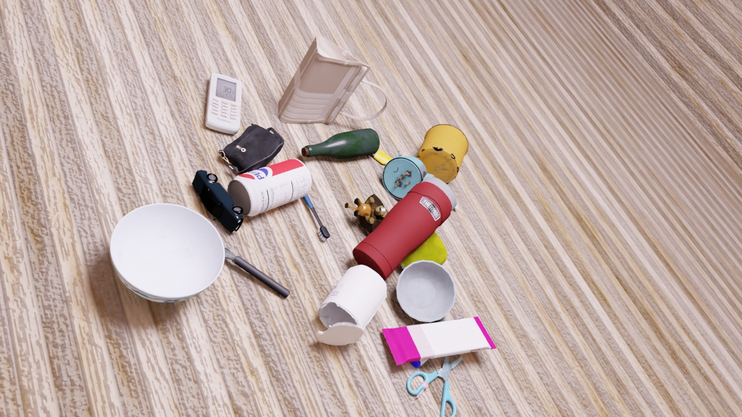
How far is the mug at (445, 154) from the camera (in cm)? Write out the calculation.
Opposite edges: (456, 127), (434, 176)
Physical span parallel to the image plane ≈ 11.7 cm
Span in pixels = √((456 − 434)² + (176 − 127)²) = 54 px
Focal length ≈ 530 px
Distance from the camera = focal length × physical span / span in pixels = 530 × 11.7 / 54 = 114.8 cm
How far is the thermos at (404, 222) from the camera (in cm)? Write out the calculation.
Opposite edges: (366, 266), (447, 185)
Physical span parallel to the image plane ≈ 20.5 cm
Span in pixels = √((447 − 366)² + (266 − 185)²) = 115 px
Distance from the camera = focal length × physical span / span in pixels = 530 × 20.5 / 115 = 94.5 cm
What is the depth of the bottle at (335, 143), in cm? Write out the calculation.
Opposite edges: (301, 150), (379, 140)
Physical span parallel to the image plane ≈ 15.5 cm
Span in pixels = √((379 − 301)² + (150 − 140)²) = 79 px
Distance from the camera = focal length × physical span / span in pixels = 530 × 15.5 / 79 = 104.0 cm
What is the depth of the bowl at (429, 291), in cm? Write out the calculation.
Opposite edges: (425, 260), (425, 322)
Physical span parallel to the image plane ≈ 10.9 cm
Span in pixels = 322 − 260 = 62 px
Distance from the camera = focal length × physical span / span in pixels = 530 × 10.9 / 62 = 93.2 cm
